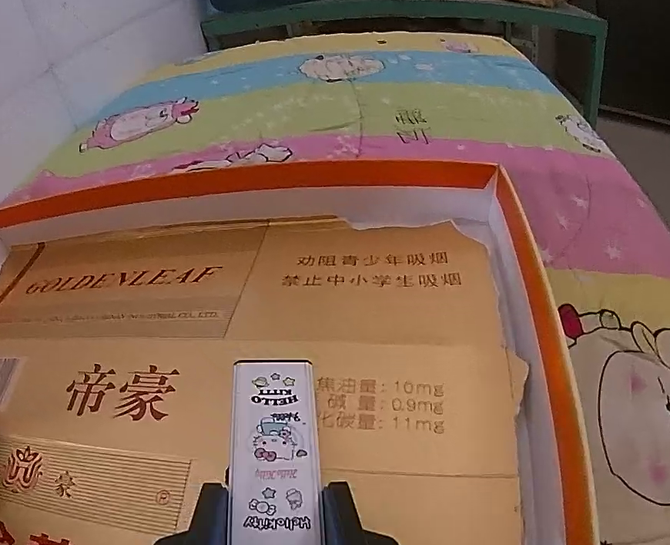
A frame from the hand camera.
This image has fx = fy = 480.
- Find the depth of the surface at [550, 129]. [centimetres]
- 32cm
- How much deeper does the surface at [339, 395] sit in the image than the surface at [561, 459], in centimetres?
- 4cm
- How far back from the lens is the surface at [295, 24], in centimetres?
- 90cm
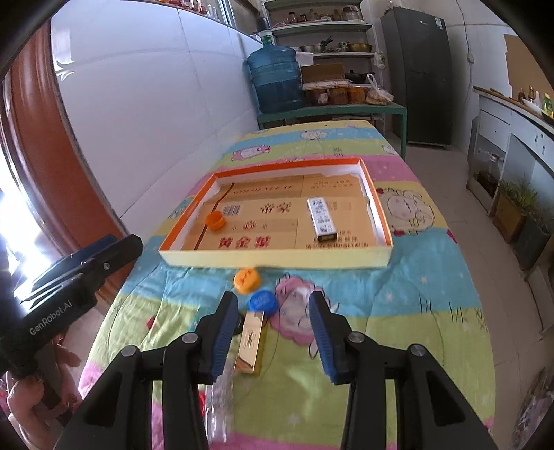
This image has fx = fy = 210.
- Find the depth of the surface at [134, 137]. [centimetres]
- 30cm
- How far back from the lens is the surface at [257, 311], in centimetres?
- 20cm
